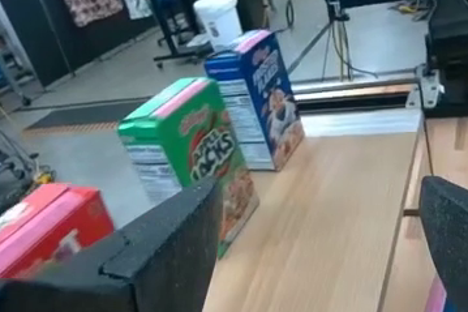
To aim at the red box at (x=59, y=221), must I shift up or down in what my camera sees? Down.
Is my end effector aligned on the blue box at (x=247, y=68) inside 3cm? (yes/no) No.
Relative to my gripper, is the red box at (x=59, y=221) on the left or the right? Left.
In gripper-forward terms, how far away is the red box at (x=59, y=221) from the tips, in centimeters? 7.2cm.
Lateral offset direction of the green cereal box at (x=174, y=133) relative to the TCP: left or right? Left.
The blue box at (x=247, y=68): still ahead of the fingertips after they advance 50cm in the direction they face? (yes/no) No.
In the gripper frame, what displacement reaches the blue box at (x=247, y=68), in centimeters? Left 4.4cm, down 2.9cm, forward 26.8cm.
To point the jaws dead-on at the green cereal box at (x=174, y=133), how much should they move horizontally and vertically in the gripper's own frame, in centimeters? Left 8.5cm, down 5.1cm.
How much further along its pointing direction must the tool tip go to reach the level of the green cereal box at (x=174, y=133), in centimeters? 16.9cm.
